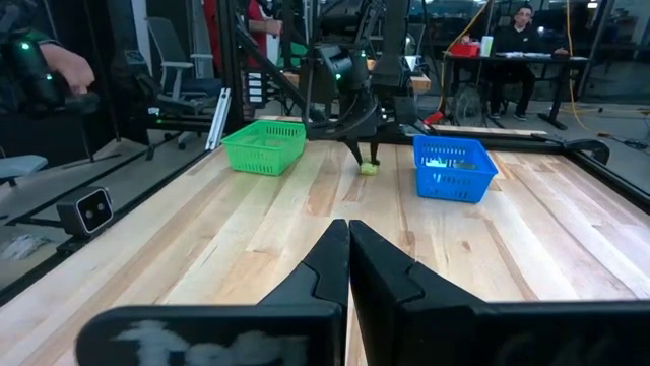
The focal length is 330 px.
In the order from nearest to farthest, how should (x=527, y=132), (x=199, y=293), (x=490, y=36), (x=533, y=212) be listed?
(x=199, y=293) → (x=533, y=212) → (x=527, y=132) → (x=490, y=36)

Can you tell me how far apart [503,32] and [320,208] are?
365.2cm

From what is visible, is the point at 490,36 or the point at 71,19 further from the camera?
the point at 490,36

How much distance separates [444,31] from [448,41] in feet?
0.362

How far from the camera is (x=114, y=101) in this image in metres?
2.774

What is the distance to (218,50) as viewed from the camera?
2.317 ft

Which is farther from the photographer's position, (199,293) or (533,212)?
(533,212)

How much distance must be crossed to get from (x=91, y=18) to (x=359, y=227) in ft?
10.314

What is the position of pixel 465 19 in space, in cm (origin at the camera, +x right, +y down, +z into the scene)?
(143.0, -163.3, 328.8)

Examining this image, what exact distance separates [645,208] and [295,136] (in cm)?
57.3

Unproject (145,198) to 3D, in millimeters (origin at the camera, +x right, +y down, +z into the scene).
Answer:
(-263, 24, 488)

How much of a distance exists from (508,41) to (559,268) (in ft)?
12.026

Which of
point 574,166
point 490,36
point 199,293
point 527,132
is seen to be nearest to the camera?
point 199,293

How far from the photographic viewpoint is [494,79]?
347.6 cm

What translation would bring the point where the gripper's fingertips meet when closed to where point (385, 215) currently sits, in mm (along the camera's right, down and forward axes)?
(76, 26, 352)

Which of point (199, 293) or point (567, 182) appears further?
point (567, 182)

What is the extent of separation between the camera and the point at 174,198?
491 mm

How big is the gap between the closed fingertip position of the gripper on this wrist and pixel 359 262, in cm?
2.4

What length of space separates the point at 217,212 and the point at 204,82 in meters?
2.663

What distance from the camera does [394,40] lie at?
51.6cm

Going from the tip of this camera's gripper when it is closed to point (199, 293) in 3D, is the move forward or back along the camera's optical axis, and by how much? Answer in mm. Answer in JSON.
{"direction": "forward", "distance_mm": 212}

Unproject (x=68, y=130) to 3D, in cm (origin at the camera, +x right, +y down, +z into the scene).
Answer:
(-186.3, -38.1, 239.3)

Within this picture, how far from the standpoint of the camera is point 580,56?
3490 millimetres

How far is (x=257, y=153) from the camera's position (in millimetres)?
554

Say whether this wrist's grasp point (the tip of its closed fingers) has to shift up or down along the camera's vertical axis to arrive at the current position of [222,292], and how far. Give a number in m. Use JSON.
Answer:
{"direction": "down", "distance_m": 0.089}

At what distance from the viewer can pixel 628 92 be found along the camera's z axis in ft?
12.634

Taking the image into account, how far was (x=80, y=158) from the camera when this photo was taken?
8.249ft
